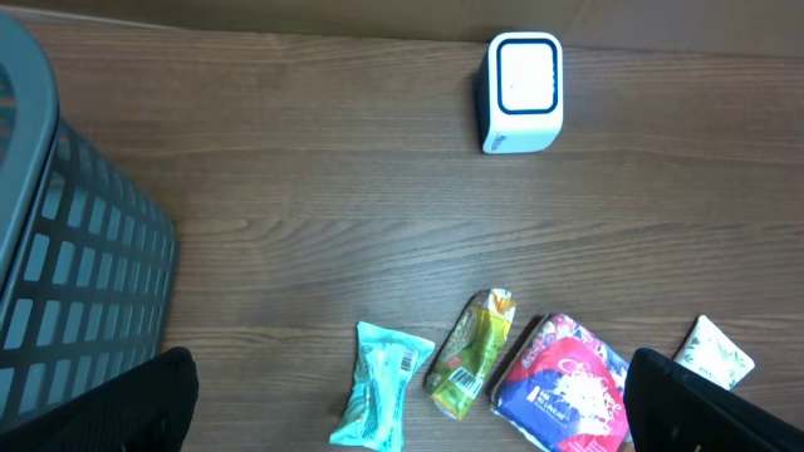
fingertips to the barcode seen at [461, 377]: 33.6 cm
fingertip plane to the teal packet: 26.0 cm
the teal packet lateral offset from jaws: left 1.0 cm
